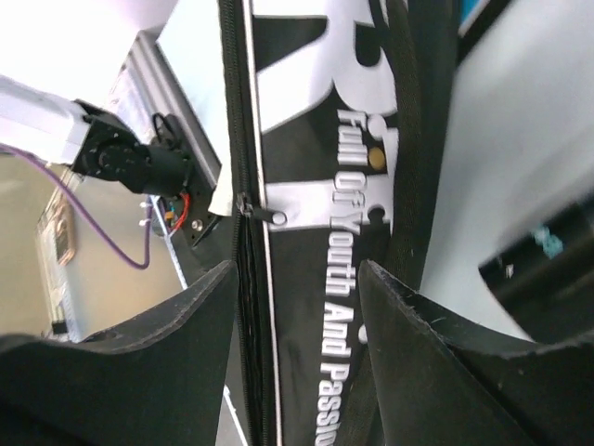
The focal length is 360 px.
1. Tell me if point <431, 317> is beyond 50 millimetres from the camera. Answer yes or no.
Yes.
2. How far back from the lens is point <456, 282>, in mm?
Its depth is about 270 millimetres.
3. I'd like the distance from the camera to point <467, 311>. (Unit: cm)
It's 26.4 centimetres away.
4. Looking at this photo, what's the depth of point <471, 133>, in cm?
Estimated at 27.2 centimetres.
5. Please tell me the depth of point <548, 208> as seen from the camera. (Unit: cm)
Point <548, 208> sits about 23.8 centimetres away.
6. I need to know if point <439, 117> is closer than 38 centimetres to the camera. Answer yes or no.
Yes.
